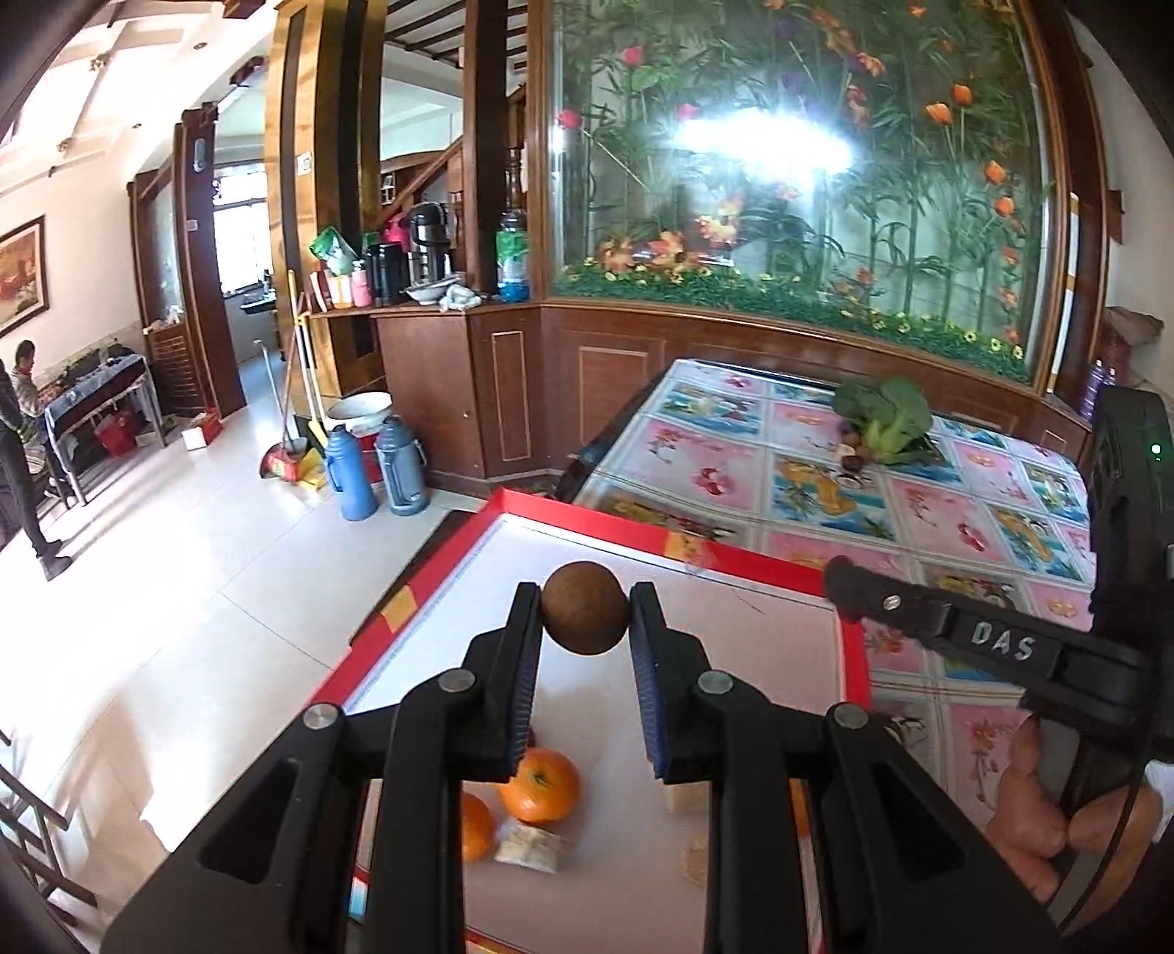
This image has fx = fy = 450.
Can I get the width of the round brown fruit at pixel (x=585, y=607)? I'd put it at 0.8 inches.
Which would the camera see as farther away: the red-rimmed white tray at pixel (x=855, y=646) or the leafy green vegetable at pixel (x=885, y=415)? The leafy green vegetable, it's more distant.
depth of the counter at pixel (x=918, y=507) 14.3 inches.
